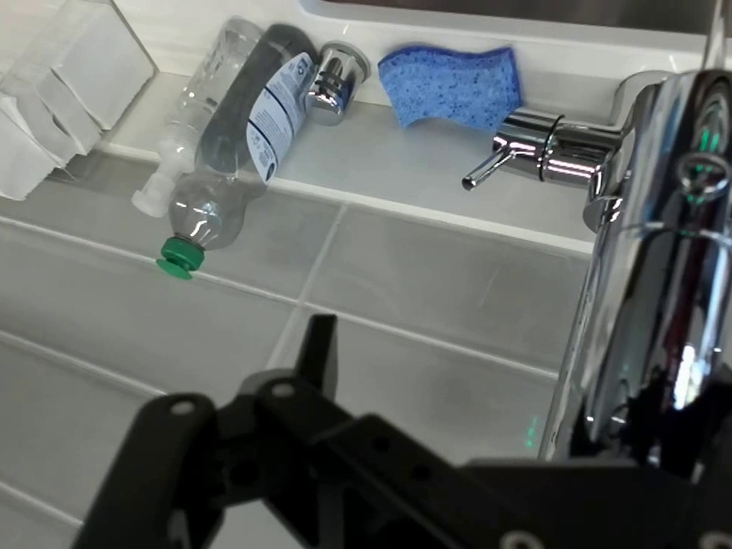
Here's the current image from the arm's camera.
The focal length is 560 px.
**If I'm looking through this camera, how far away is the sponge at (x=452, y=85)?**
445 mm.

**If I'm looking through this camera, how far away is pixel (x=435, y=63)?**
432 mm.

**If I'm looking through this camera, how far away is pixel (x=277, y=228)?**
494 mm.

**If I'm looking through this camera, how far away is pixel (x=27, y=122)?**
494 mm.

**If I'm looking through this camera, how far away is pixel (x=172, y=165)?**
468 mm.

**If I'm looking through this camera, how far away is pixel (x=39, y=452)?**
443 mm.

